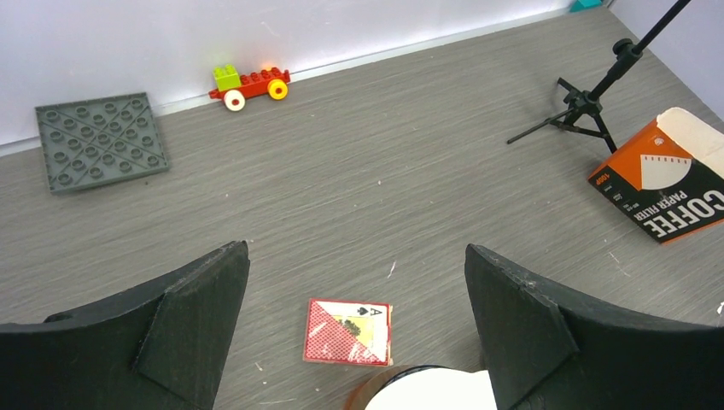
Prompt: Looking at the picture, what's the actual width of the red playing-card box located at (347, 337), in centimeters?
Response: I'd say 6.4 centimeters.

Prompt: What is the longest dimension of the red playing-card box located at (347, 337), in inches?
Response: Roughly 3.6 inches at its longest.

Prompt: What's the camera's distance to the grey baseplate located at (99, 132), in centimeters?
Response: Around 47.4 centimeters.

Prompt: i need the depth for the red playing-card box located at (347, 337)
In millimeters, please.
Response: Close to 398 millimeters.

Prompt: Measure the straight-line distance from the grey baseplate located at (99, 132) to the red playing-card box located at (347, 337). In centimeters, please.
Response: Somewhere around 41.0 centimeters.

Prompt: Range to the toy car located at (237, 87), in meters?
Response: Roughly 0.524 meters from the viewpoint.

